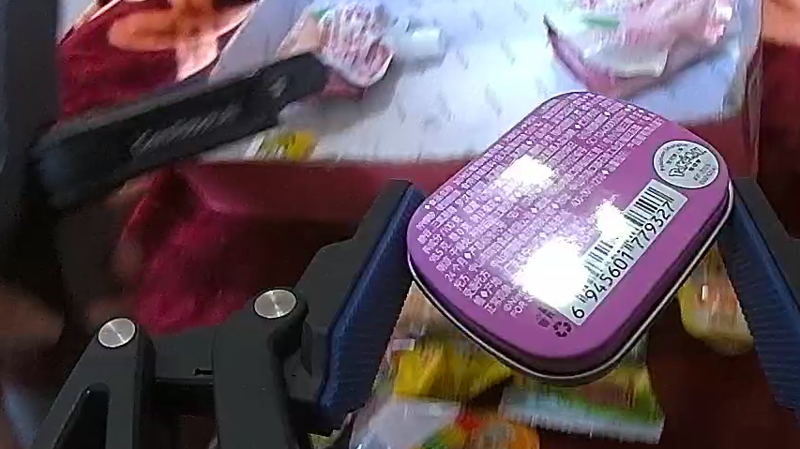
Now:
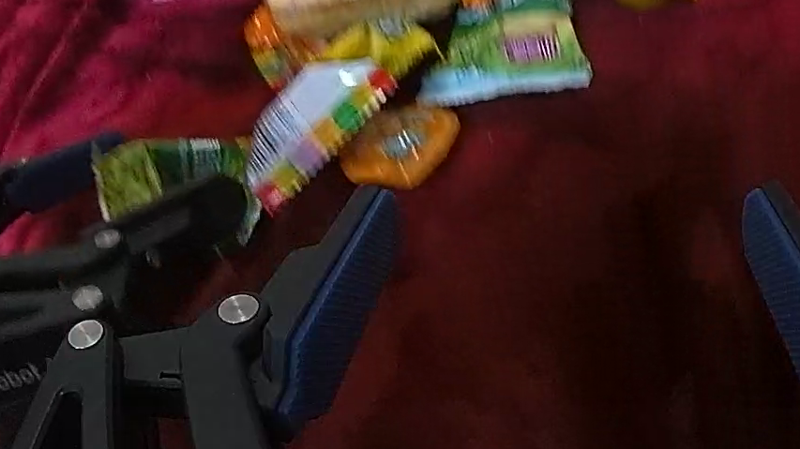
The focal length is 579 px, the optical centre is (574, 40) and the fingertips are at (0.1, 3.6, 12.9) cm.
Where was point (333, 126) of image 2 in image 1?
out of view
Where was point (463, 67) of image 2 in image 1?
[542, 392]
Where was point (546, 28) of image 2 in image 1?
[623, 382]
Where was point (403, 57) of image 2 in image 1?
[484, 376]
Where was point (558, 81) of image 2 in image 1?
[631, 431]
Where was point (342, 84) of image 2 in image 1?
[431, 423]
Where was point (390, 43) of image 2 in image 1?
[472, 364]
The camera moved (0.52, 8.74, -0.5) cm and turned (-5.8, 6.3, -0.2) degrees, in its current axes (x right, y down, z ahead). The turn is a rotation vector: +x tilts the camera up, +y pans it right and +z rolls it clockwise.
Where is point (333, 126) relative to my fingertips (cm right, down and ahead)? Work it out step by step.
Same point in image 1: out of view, so can't triangulate
Depth by eye ≈ 14.8 cm
Right of the camera ≈ -6.6 cm
Down from the camera ≈ 2.4 cm
From the fingertips = (right, down, depth) − fingertips = (-6.6, 2.4, 14.8) − (0.1, 3.6, 12.9) = (-6.7, -1.2, 1.9) cm
Between the fingers? no
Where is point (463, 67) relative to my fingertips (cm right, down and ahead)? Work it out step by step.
Same point in image 1: (542, 392)
Lens distortion: too large to triangulate
Depth by eye ≈ 17.4 cm
Right of the camera = (x − centre x) × depth / focal length = (463 − 574) × 17.4 / 579 = -3.3 cm
Down from the camera = (y − centre y) × depth / focal length = (67 − 40) × 17.4 / 579 = 0.8 cm
From the fingertips = (right, down, depth) − fingertips = (-3.3, 0.8, 17.4) − (0.1, 3.6, 12.9) = (-3.4, -2.8, 4.5) cm
Between the fingers? no
